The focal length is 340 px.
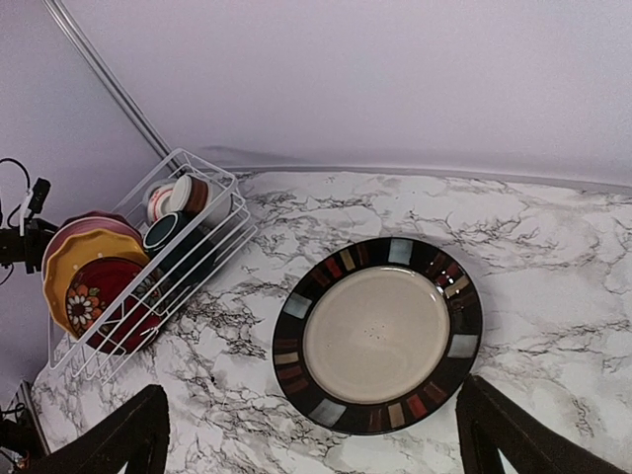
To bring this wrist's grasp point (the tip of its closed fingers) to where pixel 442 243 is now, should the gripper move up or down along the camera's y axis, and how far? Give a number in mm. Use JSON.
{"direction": "up", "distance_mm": 40}

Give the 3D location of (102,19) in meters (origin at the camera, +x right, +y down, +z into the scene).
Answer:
(-0.454, -0.473, 0.550)

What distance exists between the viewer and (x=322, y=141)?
0.566 meters

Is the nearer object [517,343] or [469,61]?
[517,343]

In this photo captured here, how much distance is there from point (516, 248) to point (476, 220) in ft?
0.216

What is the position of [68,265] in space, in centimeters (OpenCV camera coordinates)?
(-36.2, 4.6, 42.5)

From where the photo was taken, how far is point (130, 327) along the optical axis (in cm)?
45.2

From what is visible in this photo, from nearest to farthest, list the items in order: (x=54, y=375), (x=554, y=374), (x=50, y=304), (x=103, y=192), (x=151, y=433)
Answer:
(x=151, y=433) → (x=554, y=374) → (x=50, y=304) → (x=54, y=375) → (x=103, y=192)

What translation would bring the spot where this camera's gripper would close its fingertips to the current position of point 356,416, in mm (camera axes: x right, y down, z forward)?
(42, 114, 184)

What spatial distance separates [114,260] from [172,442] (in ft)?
0.878

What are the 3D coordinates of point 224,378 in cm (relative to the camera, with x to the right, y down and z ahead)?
(-10.4, 18.0, 39.0)

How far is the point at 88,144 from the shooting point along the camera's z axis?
71.2 centimetres

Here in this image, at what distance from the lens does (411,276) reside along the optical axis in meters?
0.362

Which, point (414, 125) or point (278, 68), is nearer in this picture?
point (414, 125)

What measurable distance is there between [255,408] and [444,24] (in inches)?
18.93

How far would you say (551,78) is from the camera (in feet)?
0.932

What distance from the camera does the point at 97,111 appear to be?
0.715 metres

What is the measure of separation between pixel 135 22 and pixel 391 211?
602 mm

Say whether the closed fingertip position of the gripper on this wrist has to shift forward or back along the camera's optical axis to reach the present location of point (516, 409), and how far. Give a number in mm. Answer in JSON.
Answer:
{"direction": "back", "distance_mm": 24}

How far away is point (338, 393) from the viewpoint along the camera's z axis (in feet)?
1.011

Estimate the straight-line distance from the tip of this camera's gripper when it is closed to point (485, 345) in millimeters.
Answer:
263

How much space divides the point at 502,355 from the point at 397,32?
37.1 centimetres

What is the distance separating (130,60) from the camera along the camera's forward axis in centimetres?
62.9

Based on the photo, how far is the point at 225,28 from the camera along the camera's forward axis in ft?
1.500

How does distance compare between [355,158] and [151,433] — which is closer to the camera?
[151,433]

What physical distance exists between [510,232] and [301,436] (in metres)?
0.323

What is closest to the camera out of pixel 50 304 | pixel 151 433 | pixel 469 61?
pixel 151 433
